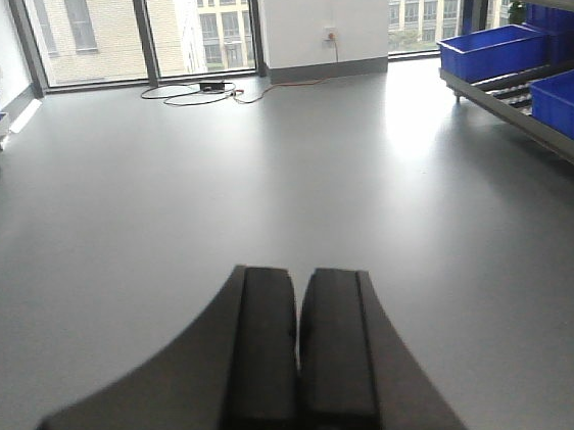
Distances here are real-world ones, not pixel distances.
Distance between pixel (369, 156) and pixel (3, 275) please
The estimated distance from pixel (3, 275) to pixel (369, 156) is 1.55m.
Distance of pixel (203, 326) from the lens?
The range from the camera to pixel (203, 326) is 0.10m.
Tell me the distance from the viewpoint to pixel (369, 156).
Pixel (369, 156) sits 2.34m from the camera.
